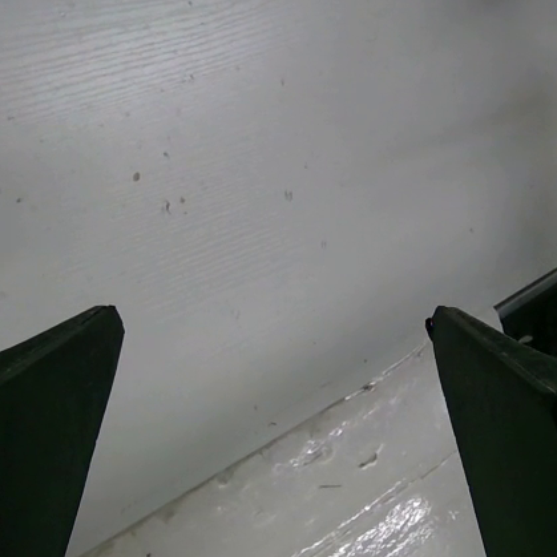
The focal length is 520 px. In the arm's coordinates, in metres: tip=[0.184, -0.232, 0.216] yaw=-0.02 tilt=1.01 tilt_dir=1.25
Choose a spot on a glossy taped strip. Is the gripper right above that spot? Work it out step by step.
Glossy taped strip: pixel (372, 492)
Going straight down, the gripper lands at: (150, 301)
Offset right in the picture ≈ 0.172 m
Offset up in the picture ≈ -0.154 m
Picture right, in the arm's axes = (cos(yaw), sin(yaw)) = (cos(-0.02), sin(-0.02)) = (1.000, -0.020)
Picture up, in the arm's axes = (-sin(yaw), cos(yaw)) = (0.020, 1.000)
Move = offset right · picture right + offset up · picture up = 0.172 · (1.000, -0.020) + (-0.154) · (0.020, 1.000) = (0.169, -0.157) m
Target = tip + move = (0.184, -0.232) + (0.169, -0.157) = (0.353, -0.389) m
Distance to move = √(0.169² + (-0.157)²) = 0.231 m
Lined up (within 0.02 m)? 0.231 ≥ 0.02, so no
